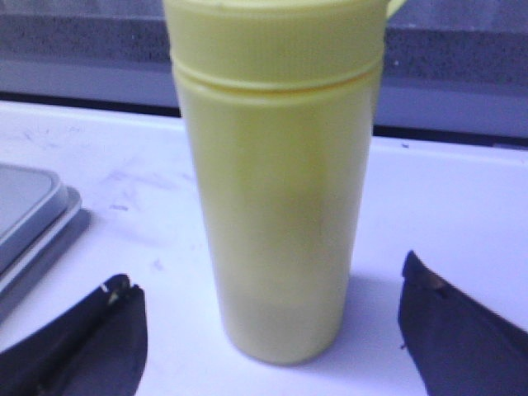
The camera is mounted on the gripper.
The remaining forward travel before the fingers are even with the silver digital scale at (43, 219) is 4.8 inches.
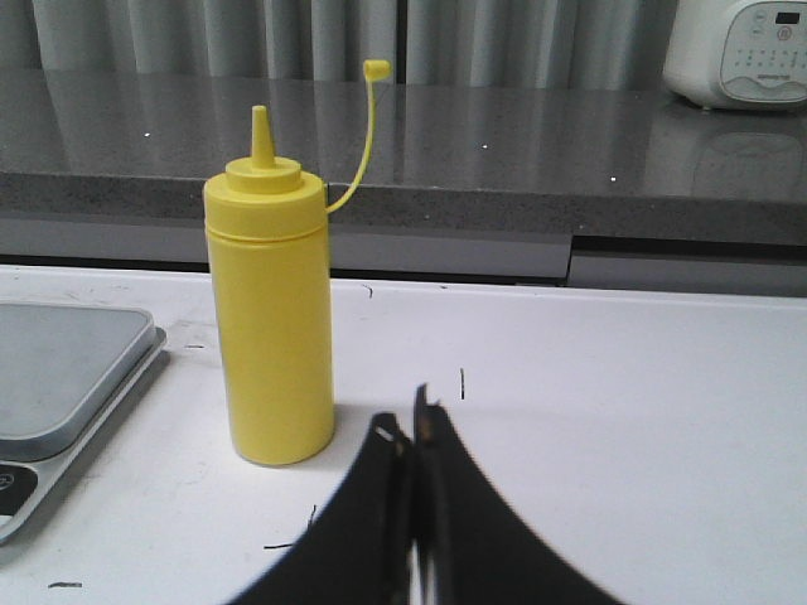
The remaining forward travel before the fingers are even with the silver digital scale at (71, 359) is 10.2 inches.
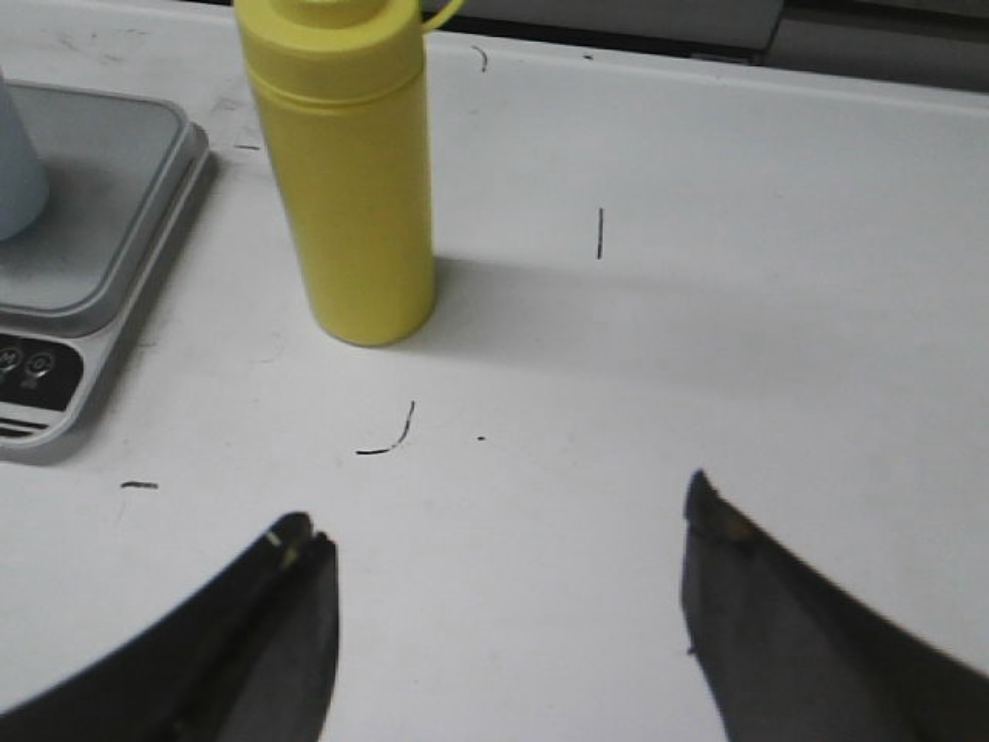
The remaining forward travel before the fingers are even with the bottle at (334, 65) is 6.4 inches.
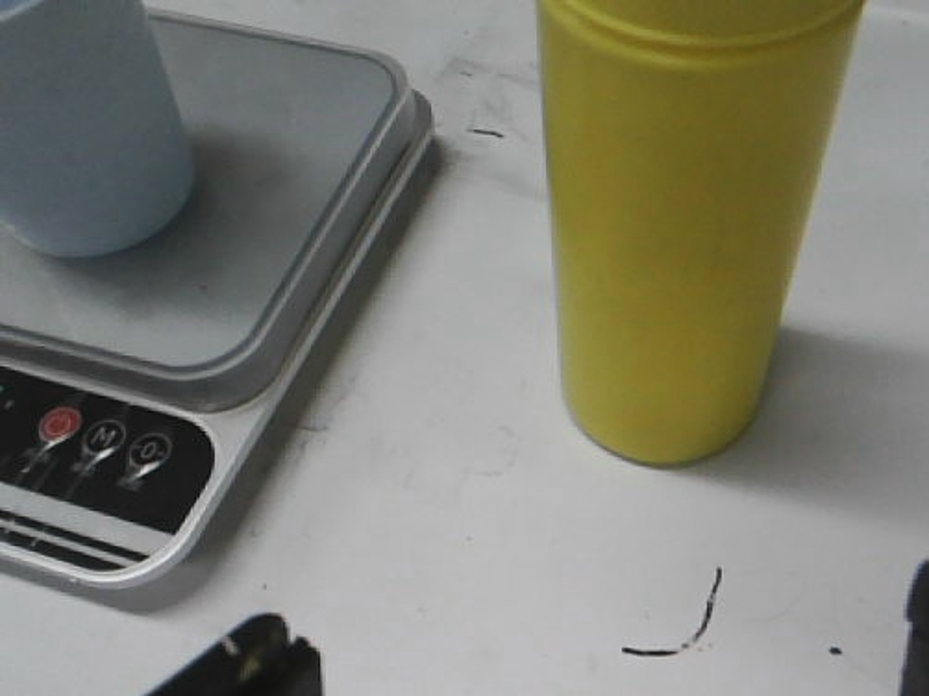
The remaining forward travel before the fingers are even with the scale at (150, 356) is 5.9 inches.
